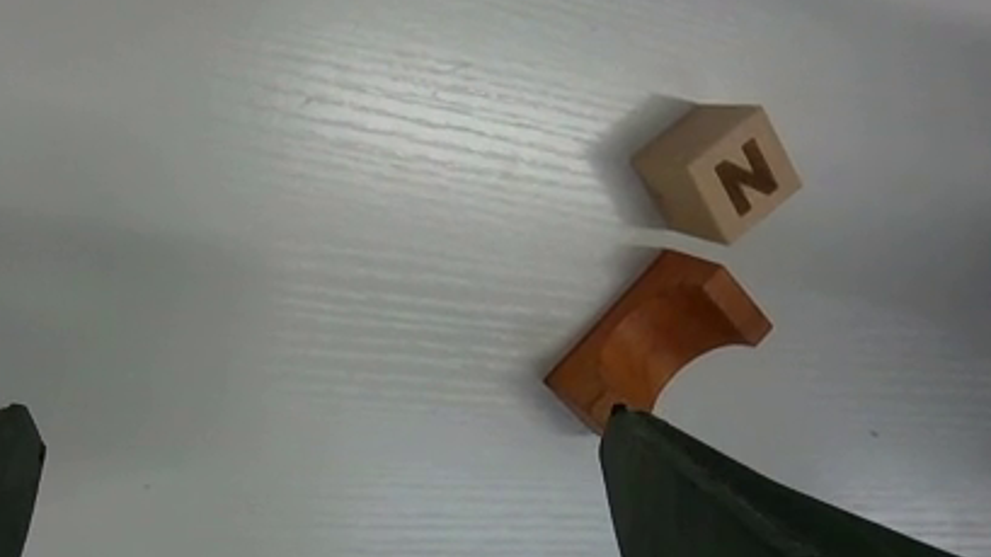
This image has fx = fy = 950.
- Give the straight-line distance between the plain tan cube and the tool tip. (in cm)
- 18 cm
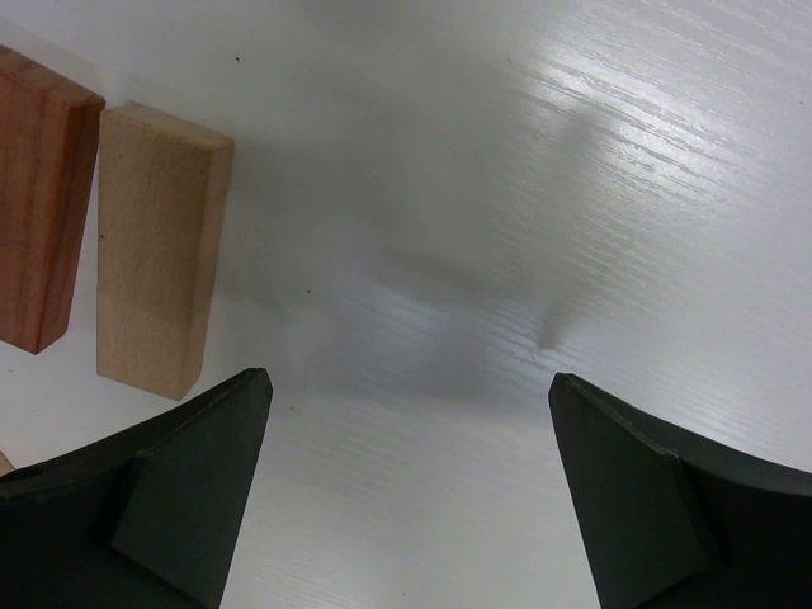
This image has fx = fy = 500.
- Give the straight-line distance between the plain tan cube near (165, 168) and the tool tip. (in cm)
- 9 cm
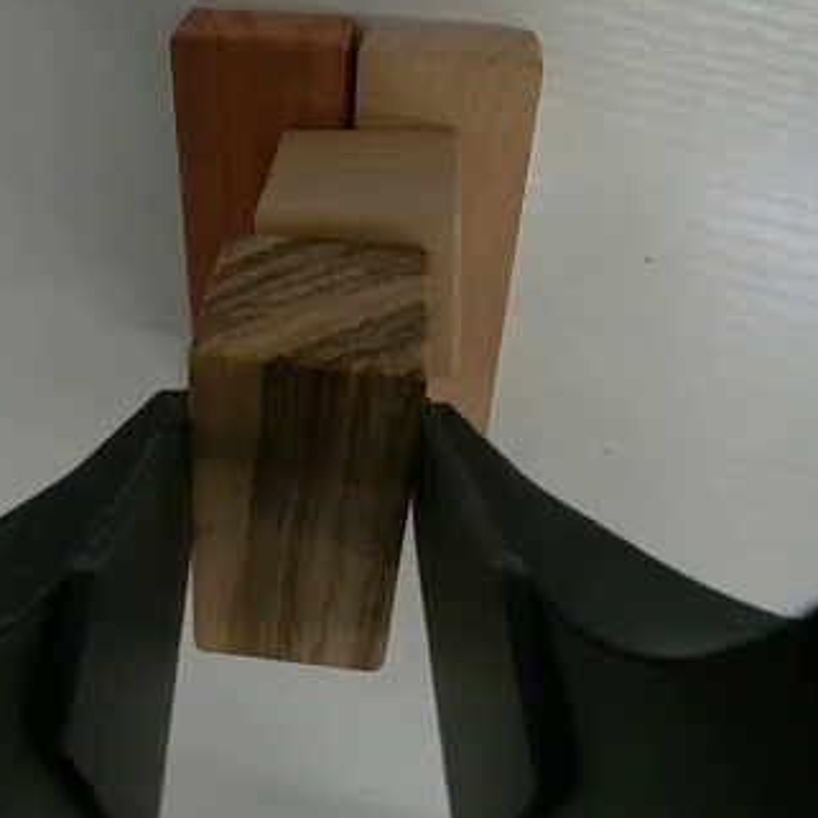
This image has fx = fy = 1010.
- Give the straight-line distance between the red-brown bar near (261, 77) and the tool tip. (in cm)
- 6 cm
